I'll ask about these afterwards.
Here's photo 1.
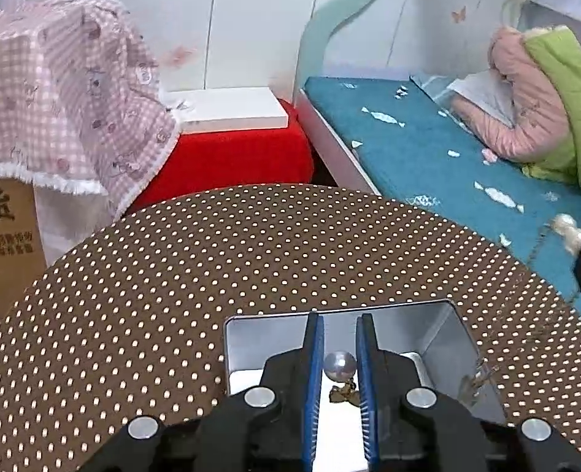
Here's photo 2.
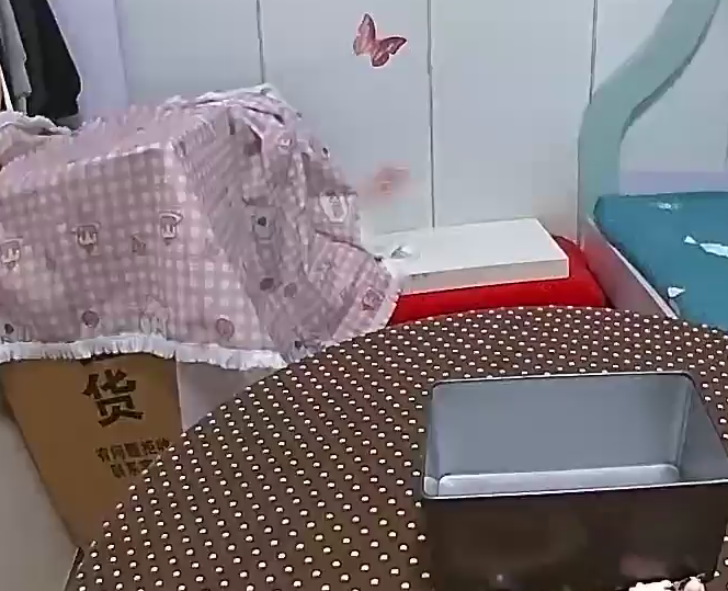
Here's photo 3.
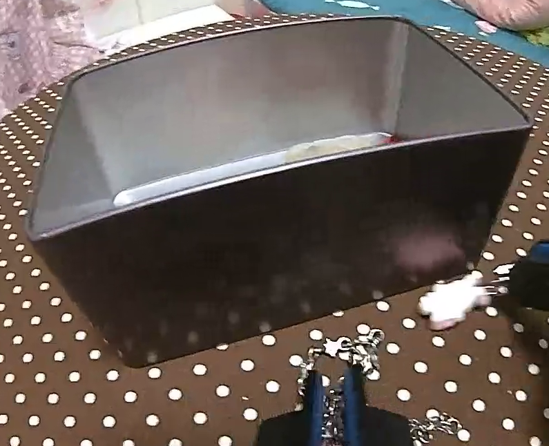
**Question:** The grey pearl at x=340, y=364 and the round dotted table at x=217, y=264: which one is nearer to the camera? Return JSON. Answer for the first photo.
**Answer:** {"answer": "grey pearl"}

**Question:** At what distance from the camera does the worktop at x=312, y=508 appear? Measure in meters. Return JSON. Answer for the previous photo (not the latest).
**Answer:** {"answer_m": 0.376}

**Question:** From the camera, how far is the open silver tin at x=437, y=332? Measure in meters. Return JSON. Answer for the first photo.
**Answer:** {"answer_m": 0.232}

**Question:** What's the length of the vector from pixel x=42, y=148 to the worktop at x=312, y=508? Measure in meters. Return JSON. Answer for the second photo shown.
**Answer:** {"answer_m": 1.132}

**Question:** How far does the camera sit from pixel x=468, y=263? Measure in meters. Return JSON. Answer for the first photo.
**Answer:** {"answer_m": 0.347}

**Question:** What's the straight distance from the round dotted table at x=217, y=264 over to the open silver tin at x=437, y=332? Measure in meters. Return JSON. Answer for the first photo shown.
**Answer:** {"answer_m": 0.185}

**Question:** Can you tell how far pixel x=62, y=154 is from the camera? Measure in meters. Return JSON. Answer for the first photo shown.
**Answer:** {"answer_m": 0.635}

